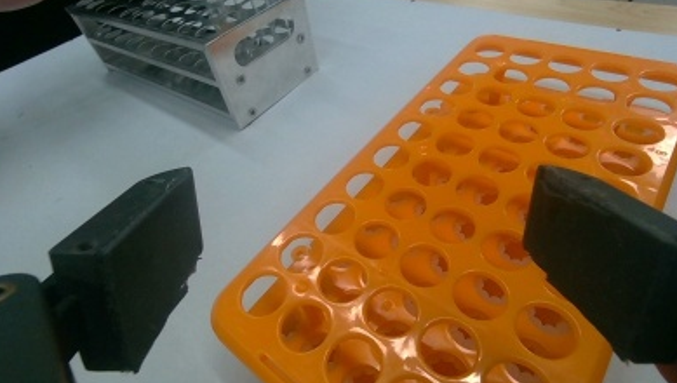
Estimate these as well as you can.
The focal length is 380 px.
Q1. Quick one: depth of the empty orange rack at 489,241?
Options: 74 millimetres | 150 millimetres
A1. 150 millimetres

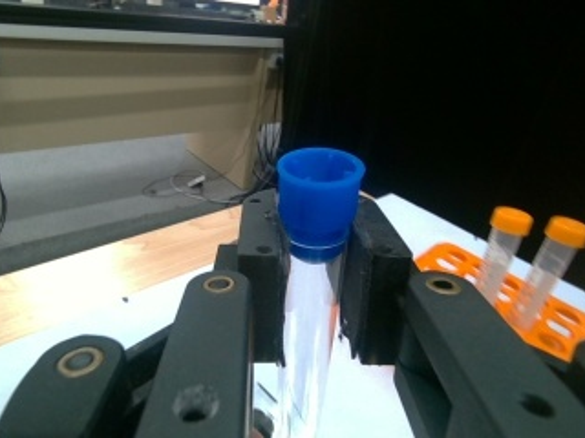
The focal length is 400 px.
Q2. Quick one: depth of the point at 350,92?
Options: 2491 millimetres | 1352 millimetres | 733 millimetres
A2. 1352 millimetres

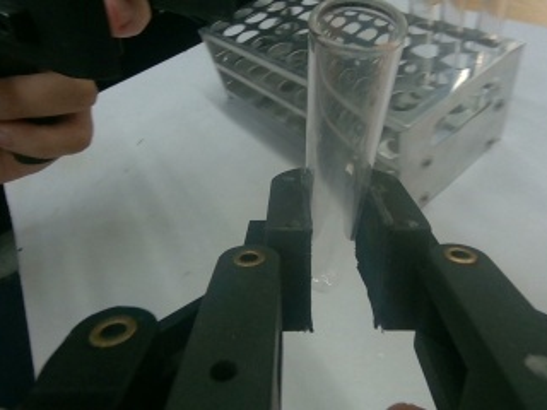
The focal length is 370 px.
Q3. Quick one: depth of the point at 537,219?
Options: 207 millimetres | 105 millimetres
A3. 207 millimetres

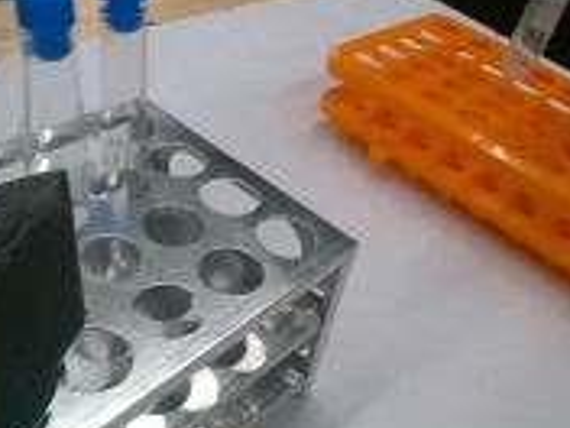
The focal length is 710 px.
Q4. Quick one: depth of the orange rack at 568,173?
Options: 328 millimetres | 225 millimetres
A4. 328 millimetres

